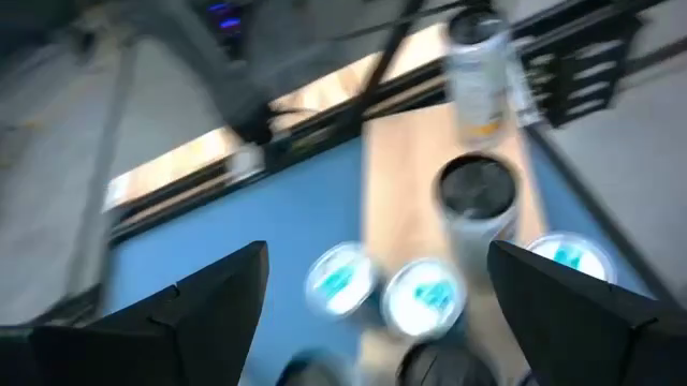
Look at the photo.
how far ahead along the gripper direction is the can at pixel column 478, row 36
No need to be exact. Tell me briefly.
About 11 inches.
on the wrist cam picture how far up or down is the can at pixel column 478, row 36 from where the fingers aim
No need to be exact. Tell me briefly.
3 inches up in the tool frame.
Looking at the image, how far left or right of the fingertips is the can at pixel column 478, row 36? No need to be exact. Tell me briefly.
5 inches right, roughly.
